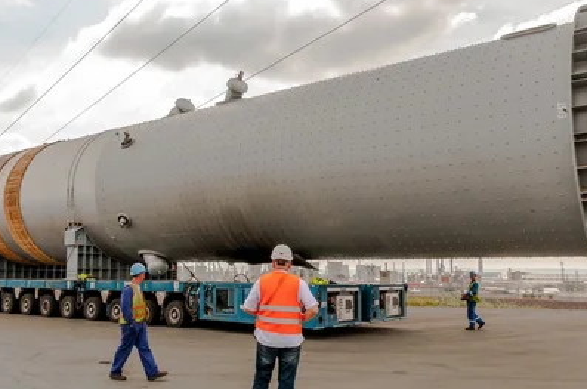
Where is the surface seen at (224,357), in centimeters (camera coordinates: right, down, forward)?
(-113, 263, 998)

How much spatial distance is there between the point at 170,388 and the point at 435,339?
7.48 meters

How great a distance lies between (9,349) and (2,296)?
10231 mm

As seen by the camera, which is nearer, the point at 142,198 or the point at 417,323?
the point at 142,198

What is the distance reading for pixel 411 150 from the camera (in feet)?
33.9

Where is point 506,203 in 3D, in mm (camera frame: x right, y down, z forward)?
(3211, 141, 9774)

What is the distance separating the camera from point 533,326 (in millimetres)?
17284

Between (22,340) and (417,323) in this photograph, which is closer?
(22,340)

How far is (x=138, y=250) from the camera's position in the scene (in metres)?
15.6

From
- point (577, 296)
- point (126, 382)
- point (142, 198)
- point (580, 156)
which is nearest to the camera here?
point (126, 382)

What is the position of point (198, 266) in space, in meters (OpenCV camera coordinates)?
(-2.40, 1.84, 15.64)

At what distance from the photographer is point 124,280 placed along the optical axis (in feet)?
55.2

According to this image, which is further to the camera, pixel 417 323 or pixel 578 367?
pixel 417 323

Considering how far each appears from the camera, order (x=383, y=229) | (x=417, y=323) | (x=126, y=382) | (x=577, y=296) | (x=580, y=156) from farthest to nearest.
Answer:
1. (x=577, y=296)
2. (x=417, y=323)
3. (x=383, y=229)
4. (x=580, y=156)
5. (x=126, y=382)

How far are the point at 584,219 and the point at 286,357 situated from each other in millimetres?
5905

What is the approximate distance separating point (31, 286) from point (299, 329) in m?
14.9

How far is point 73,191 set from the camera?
16.1 metres

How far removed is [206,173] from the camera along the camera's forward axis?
42.7 ft

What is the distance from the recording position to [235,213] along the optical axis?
1274 centimetres

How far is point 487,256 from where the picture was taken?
37.0 ft

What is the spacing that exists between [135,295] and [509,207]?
576cm

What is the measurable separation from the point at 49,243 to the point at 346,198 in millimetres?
10169

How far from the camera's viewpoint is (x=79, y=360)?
9.36 m
